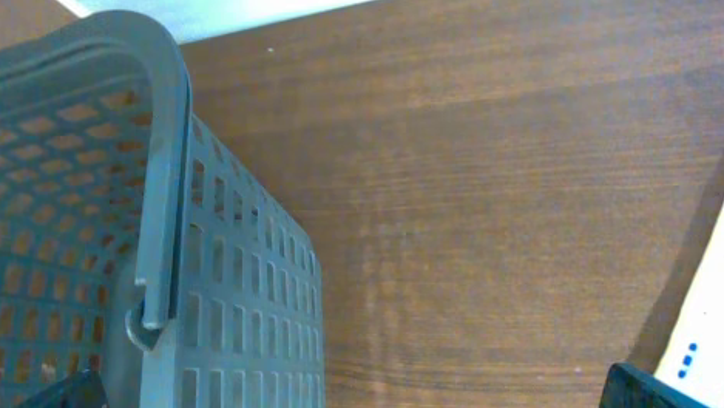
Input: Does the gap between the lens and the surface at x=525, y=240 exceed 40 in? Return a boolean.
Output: False
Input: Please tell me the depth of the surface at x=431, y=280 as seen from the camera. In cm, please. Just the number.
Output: 45
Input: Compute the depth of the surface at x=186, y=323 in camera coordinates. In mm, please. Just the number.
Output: 227
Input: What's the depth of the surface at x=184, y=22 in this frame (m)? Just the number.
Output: 0.65
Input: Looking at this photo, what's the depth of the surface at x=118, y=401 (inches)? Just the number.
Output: 20
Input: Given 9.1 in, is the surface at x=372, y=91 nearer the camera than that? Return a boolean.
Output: False
